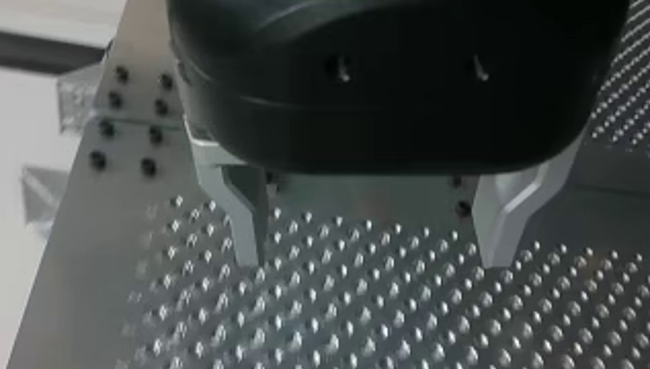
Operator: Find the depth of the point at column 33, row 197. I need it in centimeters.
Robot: 37.5
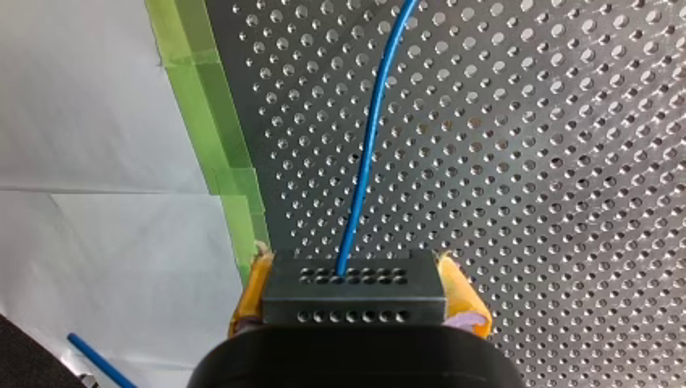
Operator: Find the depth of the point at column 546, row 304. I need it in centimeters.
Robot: 44.9
